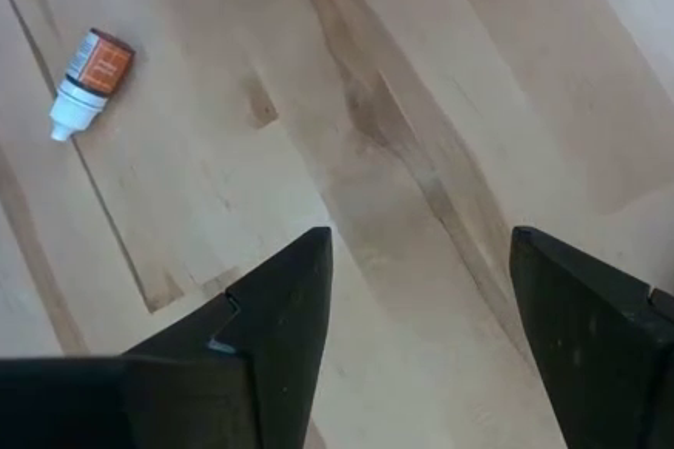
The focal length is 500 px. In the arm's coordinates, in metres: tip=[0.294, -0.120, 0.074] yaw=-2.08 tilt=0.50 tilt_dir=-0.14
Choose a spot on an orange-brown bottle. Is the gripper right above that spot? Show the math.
Orange-brown bottle: pixel (90, 81)
Spot straight below the gripper: (456, 243)
Error right in the image ~ -0.145 m
Error up in the image ~ 0.065 m
Image right, in the arm's axes = (cos(yaw), sin(yaw)) = (cos(-2.08), sin(-2.08)) = (-0.487, -0.873)
Image up, in the arm's axes = (-sin(yaw), cos(yaw)) = (0.873, -0.487)
Move = error right * image right + error up * image up = -0.145 * (-0.487, -0.873) + 0.065 * (0.873, -0.487) = (0.127, 0.095) m
New position = tip + move = (0.294, -0.120) + (0.127, 0.095) = (0.421, -0.025) m
Length of the move = sqrt(0.127**2 + 0.095**2) = 0.159 m
Lined up (within 0.02 m)? 0.159 >= 0.02, so no
